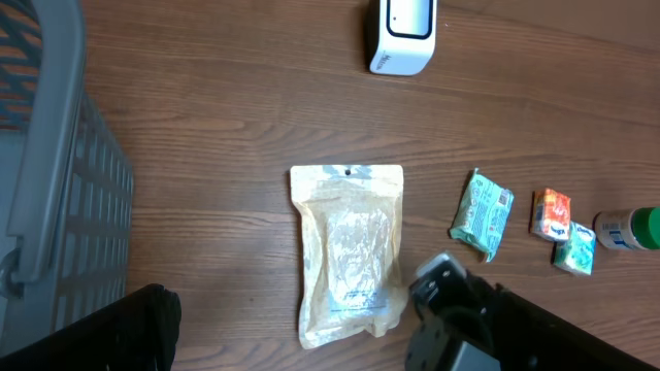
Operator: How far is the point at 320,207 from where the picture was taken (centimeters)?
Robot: 43.7 cm.
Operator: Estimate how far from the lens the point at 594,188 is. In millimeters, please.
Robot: 605 mm.
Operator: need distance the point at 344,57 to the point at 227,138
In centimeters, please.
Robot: 22.0 cm.
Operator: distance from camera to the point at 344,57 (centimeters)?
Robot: 51.5 cm.
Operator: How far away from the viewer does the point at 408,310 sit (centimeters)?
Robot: 47.1 cm.
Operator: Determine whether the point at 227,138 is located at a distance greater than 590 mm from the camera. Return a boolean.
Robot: False
